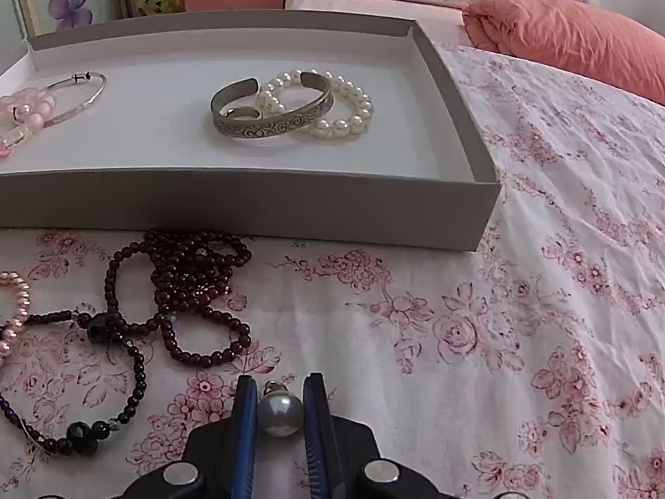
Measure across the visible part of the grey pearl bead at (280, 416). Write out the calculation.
True size ≈ 1.5 cm
Edges: (280, 385), (280, 437)
Size in the image = 437 - 385 = 52 px
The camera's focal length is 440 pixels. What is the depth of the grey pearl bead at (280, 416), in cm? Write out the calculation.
Depth = focal length · true size / size in the image = 440 · 1.5 / 52 = 12.7 cm
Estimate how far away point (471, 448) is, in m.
0.115
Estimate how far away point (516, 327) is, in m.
0.141
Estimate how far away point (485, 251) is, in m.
0.165
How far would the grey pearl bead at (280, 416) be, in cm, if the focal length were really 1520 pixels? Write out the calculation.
Depth = focal length · true size / size in the image = 1520 · 1.5 / 52 = 43.8 cm
